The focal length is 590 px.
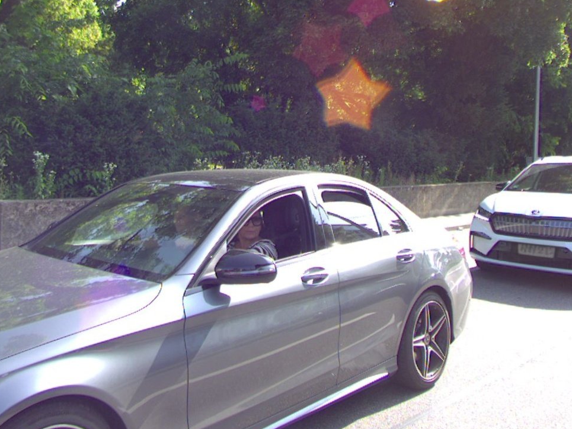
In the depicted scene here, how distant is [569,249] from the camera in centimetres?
763

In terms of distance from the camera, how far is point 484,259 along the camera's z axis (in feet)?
28.8

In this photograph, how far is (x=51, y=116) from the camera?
331 inches

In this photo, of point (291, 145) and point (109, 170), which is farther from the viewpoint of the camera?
point (291, 145)

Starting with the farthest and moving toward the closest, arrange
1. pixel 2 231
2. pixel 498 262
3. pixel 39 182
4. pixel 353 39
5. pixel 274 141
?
1. pixel 353 39
2. pixel 274 141
3. pixel 498 262
4. pixel 39 182
5. pixel 2 231

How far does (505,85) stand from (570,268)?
18423 mm

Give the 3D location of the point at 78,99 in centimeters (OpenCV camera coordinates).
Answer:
(-331, -176, 891)

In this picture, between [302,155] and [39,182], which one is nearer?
[39,182]

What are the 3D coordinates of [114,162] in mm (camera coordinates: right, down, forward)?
(-2744, -794, 9110)

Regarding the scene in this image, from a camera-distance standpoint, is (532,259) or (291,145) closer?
(532,259)

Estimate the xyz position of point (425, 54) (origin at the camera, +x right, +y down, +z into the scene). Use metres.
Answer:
(5.66, -6.41, 25.20)

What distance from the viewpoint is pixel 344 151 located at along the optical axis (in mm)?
16016

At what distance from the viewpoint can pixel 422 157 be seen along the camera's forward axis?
667 inches

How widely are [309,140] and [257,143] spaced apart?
1.40 metres

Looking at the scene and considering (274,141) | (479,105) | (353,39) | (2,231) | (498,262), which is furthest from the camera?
(479,105)

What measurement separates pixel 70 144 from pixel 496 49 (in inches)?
677

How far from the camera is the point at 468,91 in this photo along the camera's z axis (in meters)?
20.0

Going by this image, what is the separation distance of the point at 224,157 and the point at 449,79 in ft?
36.7

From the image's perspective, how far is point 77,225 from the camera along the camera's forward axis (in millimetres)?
3648

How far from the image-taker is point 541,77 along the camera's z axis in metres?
22.2

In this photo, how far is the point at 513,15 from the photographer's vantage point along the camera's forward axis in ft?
53.1

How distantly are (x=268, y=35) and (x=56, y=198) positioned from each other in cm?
806

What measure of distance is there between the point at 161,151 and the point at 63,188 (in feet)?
7.91
